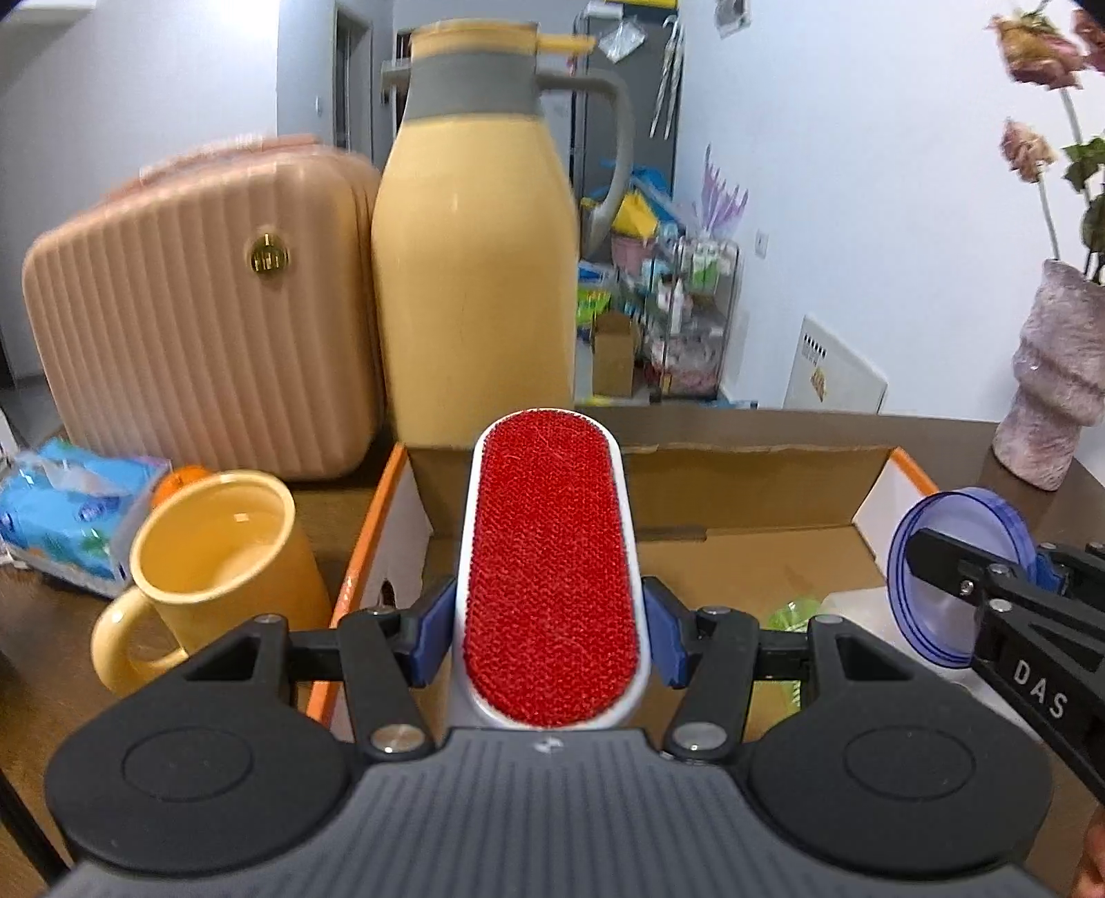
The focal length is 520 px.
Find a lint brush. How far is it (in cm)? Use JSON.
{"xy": [551, 567], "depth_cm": 14.1}
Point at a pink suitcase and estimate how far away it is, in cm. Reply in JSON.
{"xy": [201, 318], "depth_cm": 27.0}
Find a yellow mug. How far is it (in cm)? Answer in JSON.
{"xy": [208, 574], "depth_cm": 24.3}
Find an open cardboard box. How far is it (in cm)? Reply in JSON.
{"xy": [760, 477], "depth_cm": 31.1}
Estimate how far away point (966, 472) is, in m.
0.41
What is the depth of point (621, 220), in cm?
231.1
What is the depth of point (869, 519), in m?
0.32
